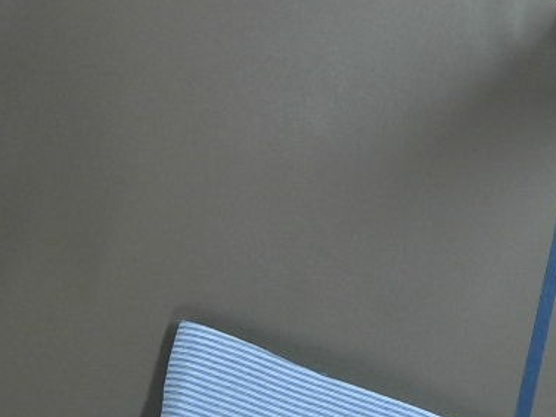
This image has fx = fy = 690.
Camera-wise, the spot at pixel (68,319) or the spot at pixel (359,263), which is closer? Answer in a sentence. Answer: Between the spot at pixel (68,319) and the spot at pixel (359,263), the one closer to the camera is the spot at pixel (68,319).
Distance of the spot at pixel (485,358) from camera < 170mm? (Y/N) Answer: N
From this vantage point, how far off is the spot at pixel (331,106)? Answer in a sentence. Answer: From the lens, the spot at pixel (331,106) is about 332mm away.
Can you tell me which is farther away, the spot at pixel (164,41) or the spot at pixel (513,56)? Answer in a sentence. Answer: Comparing the spot at pixel (164,41) with the spot at pixel (513,56), the object at greater depth is the spot at pixel (513,56).
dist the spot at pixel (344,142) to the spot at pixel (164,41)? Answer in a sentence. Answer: The distance separating the spot at pixel (344,142) and the spot at pixel (164,41) is roughly 97mm.
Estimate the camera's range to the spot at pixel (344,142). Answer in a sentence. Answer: Along the camera's viewing axis, the spot at pixel (344,142) is 332mm out.
